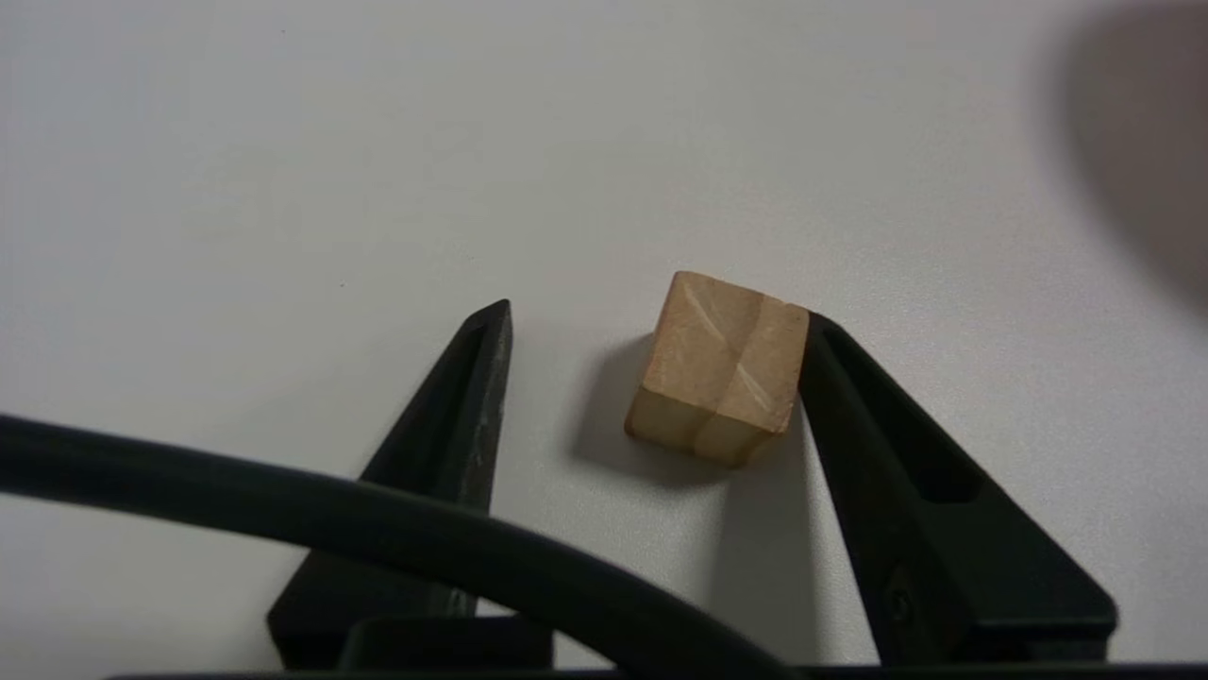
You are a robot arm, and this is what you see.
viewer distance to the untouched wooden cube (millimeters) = 101
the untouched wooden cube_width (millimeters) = 25
